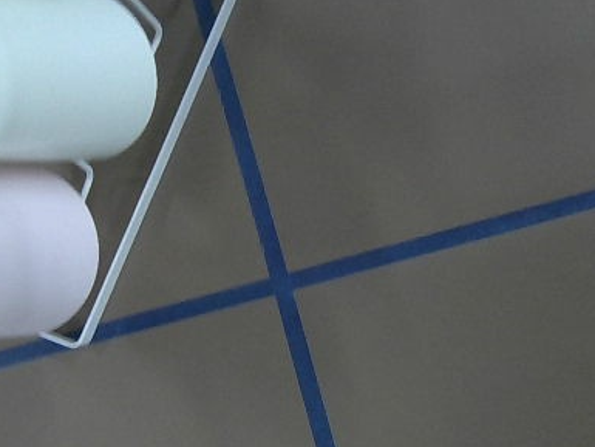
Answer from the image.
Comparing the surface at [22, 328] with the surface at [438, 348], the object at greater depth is the surface at [438, 348].
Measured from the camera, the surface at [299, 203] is three hundred eighty-nine millimetres away.
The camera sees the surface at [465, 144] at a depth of three hundred eighty-six millimetres.
